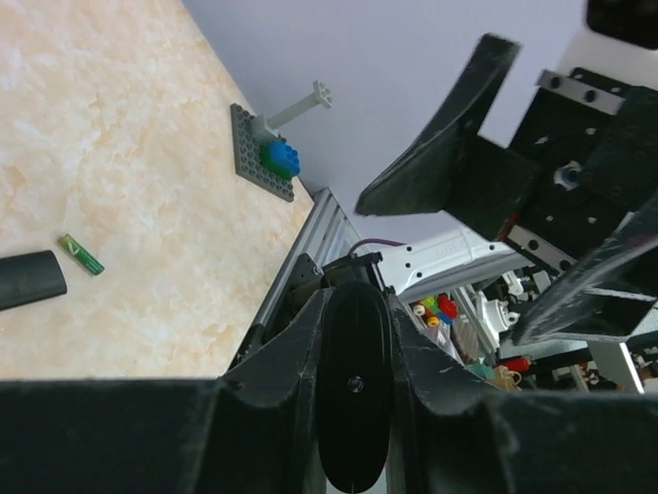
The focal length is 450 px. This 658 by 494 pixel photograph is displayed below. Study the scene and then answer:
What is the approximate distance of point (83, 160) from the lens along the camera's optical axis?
1.464 feet

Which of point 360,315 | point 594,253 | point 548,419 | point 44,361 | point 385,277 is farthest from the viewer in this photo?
point 385,277

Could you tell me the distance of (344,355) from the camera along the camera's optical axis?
87 mm

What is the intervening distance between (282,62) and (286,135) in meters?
0.13

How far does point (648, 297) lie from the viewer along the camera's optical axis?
7.17 inches

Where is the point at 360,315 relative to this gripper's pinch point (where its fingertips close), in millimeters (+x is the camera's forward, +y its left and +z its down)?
(-61, 3, -6)

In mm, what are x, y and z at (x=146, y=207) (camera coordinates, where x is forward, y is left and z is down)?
(494, 198, -43)

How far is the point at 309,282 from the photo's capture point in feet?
2.07

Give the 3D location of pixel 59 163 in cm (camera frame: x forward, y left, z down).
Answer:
(42.4, 25.0, -7.8)

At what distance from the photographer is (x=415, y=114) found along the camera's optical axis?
2.550 ft

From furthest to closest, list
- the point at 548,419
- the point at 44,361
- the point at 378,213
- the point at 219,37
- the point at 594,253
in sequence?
1. the point at 219,37
2. the point at 44,361
3. the point at 378,213
4. the point at 594,253
5. the point at 548,419

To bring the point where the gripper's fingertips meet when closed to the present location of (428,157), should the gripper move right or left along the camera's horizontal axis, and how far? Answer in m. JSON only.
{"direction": "right", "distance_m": 0.042}

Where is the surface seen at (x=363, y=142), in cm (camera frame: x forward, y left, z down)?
(82.7, -6.5, -19.4)

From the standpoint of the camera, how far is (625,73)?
20.5 cm

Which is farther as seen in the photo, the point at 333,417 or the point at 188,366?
the point at 188,366

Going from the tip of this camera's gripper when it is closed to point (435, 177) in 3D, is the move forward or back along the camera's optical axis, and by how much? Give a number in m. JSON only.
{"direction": "forward", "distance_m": 0.093}

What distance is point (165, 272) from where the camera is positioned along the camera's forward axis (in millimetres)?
484

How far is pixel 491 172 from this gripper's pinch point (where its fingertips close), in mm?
141

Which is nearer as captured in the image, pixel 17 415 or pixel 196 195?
pixel 17 415

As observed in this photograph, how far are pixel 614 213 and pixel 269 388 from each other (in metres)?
0.20

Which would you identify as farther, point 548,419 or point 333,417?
point 333,417

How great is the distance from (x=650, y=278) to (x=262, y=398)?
0.624 ft

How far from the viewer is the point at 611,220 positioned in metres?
0.21

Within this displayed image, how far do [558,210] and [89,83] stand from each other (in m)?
0.48

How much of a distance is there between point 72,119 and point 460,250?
1.494 feet

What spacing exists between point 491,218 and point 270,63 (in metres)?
0.64

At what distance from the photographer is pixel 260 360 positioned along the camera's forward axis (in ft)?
0.29
